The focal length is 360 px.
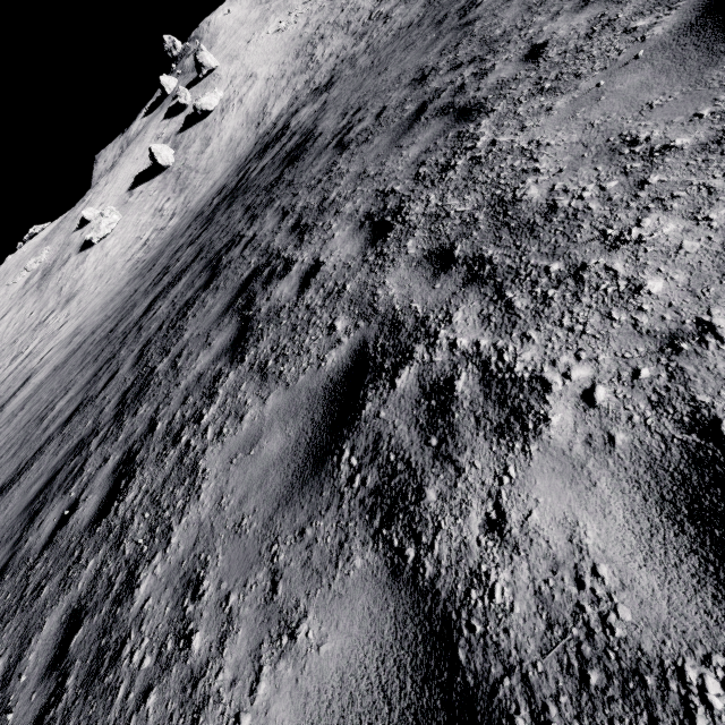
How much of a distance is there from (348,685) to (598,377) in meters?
1.68

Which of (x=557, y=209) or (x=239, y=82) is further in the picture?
(x=239, y=82)

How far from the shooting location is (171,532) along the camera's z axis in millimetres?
2801

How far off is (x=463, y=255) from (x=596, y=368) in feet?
4.76

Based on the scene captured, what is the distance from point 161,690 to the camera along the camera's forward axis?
6.40ft

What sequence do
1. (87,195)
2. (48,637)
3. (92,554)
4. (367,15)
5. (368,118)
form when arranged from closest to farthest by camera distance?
(48,637), (92,554), (368,118), (367,15), (87,195)

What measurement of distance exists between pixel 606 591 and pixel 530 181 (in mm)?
2842

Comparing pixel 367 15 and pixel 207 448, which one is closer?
pixel 207 448

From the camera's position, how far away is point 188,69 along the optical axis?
56438 mm

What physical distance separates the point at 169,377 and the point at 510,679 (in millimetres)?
5299

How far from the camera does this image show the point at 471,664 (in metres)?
1.28

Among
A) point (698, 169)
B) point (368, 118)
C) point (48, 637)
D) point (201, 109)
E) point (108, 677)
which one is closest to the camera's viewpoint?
point (698, 169)

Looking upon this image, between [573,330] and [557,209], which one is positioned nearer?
[573,330]

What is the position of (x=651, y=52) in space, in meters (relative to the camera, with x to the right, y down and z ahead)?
(2.44, -2.61, 3.05)

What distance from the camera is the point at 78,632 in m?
2.71

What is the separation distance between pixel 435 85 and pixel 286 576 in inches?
313

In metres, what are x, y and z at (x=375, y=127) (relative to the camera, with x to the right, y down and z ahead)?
(0.27, -4.82, 7.43)

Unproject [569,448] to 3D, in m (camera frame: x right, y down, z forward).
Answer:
(0.88, 0.36, 1.54)

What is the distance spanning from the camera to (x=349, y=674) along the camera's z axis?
4.81ft

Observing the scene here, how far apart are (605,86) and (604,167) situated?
1.30 metres

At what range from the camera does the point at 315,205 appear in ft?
21.1

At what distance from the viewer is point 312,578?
1838mm

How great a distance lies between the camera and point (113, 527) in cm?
341
